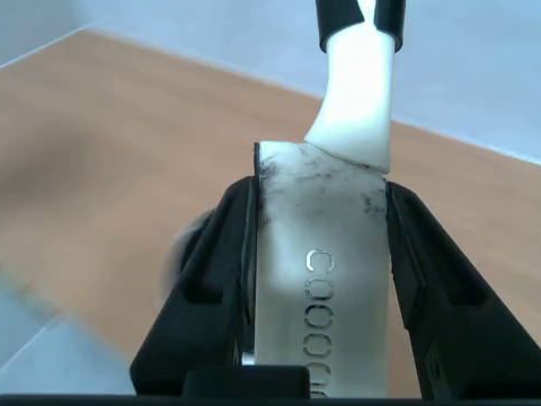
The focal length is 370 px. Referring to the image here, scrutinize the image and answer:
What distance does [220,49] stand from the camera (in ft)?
2.684

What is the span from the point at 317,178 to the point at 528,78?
1.778 ft

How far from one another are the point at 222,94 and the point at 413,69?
403 mm

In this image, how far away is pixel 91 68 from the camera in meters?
0.934

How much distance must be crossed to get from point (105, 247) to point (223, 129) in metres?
0.310

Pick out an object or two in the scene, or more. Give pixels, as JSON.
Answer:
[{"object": "spoon", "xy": [324, 272]}]

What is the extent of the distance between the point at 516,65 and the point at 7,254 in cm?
79.3

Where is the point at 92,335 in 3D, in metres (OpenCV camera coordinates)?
(-0.217, 0.163, 0.464)

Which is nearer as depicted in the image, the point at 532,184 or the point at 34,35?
the point at 532,184

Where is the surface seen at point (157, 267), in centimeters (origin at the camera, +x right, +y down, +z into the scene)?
(-15.6, 9.0, 52.0)

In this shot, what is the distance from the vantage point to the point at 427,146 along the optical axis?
2.063ft

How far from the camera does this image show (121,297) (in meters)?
0.496

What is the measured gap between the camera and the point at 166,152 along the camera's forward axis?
69.2cm

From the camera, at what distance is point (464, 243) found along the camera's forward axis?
50.1 cm

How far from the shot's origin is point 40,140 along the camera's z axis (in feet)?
2.479

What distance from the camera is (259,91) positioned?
2.611 feet

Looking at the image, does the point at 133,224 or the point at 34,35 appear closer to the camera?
the point at 133,224
